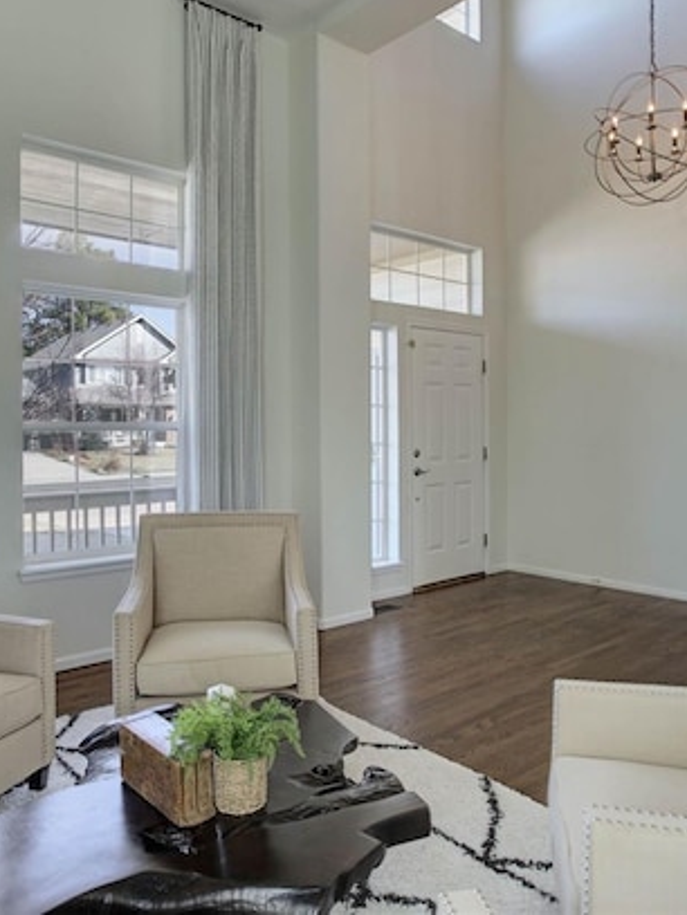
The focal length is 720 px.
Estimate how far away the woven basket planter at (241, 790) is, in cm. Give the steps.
Opposite edges: (241, 759), (241, 816)
Actual span ≈ 12.6 cm
Apparent span = 816 − 759 = 57 px
Distance from the camera = focal length × actual span ÷ apparent span = 720 × 12.6 ÷ 57 = 159.2 cm
